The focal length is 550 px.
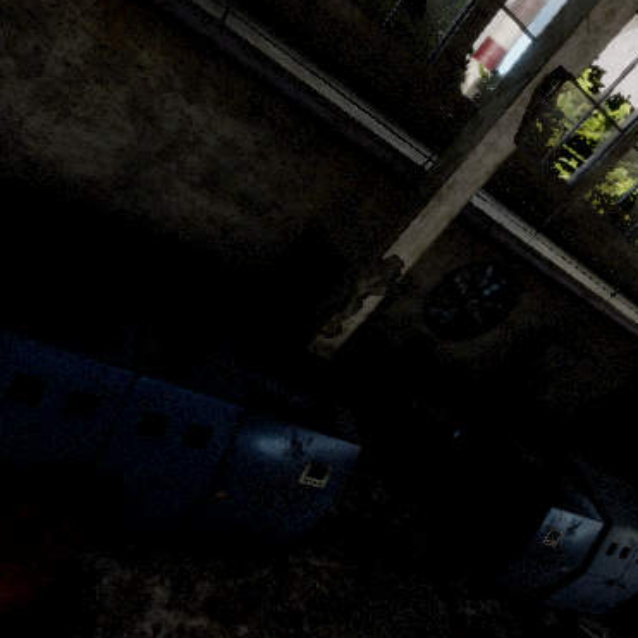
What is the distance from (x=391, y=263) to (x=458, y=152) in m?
1.61

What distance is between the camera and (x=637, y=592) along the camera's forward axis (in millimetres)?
9544

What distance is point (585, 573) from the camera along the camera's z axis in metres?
8.44

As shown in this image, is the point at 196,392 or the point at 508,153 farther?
the point at 508,153

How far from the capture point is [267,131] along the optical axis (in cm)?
892

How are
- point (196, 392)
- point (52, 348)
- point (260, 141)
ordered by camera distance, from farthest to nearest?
point (260, 141), point (196, 392), point (52, 348)

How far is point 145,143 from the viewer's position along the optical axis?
8.64 m

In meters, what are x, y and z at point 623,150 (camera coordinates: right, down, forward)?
(5.76, -3.16, 10.59)

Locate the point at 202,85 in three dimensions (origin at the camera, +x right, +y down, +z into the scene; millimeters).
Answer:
(-1739, -3445, 8294)

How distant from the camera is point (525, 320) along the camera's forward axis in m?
13.0

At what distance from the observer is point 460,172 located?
667 centimetres

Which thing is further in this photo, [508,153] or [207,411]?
[508,153]

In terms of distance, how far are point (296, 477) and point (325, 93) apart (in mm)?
4358

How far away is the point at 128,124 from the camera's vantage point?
331 inches

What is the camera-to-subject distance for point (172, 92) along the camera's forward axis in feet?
27.1

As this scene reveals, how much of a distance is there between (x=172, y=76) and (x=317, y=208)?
10.5ft

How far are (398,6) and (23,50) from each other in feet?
17.4

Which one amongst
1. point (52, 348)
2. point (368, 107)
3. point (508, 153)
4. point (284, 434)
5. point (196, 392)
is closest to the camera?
point (52, 348)

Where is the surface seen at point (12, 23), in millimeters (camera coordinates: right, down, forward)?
(-4010, -3850, 7337)

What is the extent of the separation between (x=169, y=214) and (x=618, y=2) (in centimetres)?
686

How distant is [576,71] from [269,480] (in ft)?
18.2

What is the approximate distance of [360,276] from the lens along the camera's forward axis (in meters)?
7.53

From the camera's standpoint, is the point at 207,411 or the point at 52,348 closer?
the point at 52,348
